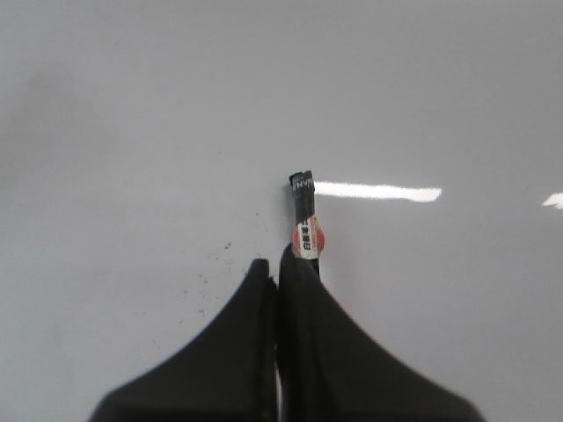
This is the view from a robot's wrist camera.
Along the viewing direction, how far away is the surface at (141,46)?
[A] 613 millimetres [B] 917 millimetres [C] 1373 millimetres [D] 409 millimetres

D

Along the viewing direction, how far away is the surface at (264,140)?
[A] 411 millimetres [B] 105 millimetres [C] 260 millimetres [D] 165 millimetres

A

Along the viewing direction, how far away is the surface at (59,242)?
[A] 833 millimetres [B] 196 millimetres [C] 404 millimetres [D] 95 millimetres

C

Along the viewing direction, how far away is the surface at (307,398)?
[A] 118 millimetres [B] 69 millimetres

B

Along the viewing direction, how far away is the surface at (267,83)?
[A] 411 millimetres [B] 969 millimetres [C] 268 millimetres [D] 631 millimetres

A

